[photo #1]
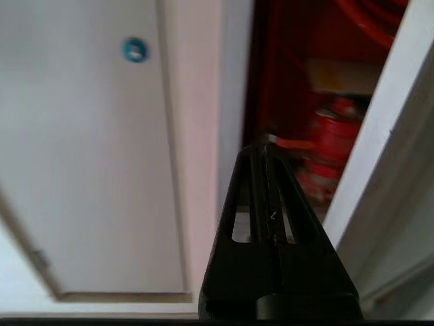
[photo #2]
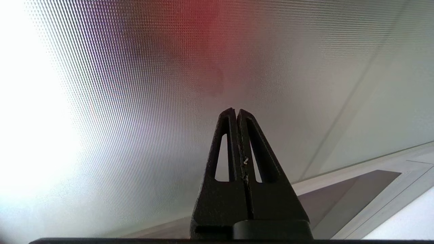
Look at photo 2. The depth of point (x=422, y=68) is 0.293 meters.
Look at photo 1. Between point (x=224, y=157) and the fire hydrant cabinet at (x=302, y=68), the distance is 0.240 meters.
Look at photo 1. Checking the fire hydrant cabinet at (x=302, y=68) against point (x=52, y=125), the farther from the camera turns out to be point (x=52, y=125).
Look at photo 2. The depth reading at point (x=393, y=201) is 0.493 meters.
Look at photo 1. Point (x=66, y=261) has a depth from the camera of 1.129 meters.
